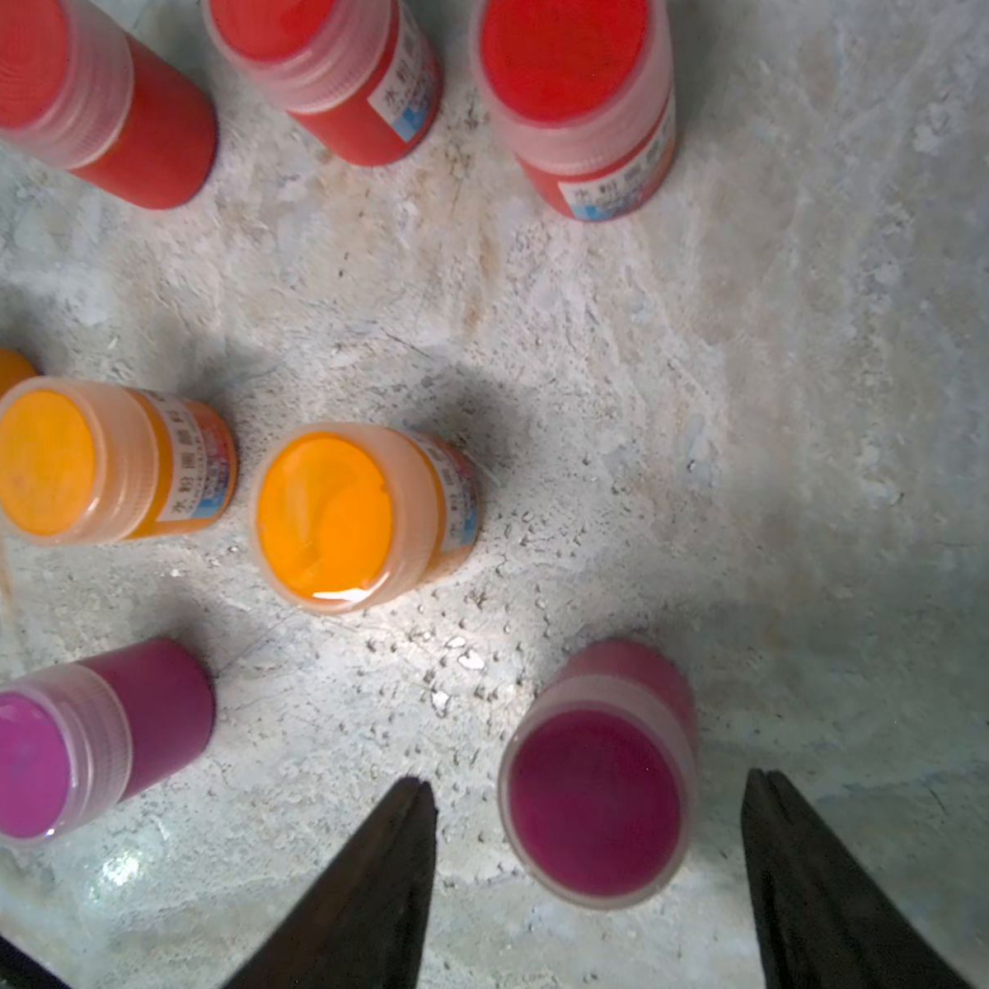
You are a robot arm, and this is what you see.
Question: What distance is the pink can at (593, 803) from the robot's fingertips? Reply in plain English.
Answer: The pink can at (593, 803) sits 0.4 in from the gripper's fingertips.

